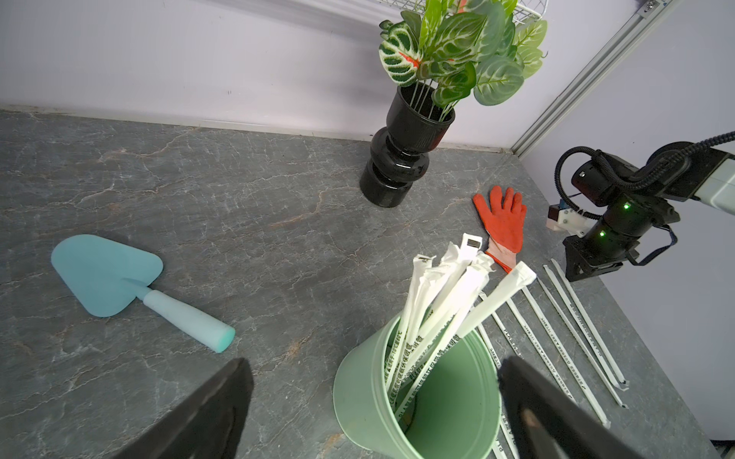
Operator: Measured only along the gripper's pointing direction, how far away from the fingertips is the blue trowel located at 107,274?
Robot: The blue trowel located at 107,274: 17.0 centimetres.
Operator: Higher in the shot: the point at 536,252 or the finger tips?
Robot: The point at 536,252 is higher in the shot.
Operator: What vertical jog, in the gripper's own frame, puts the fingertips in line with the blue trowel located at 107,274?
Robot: Go 8.5 centimetres down.
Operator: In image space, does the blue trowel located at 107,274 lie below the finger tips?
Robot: No.
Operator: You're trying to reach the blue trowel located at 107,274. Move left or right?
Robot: For the blue trowel located at 107,274, it's left.
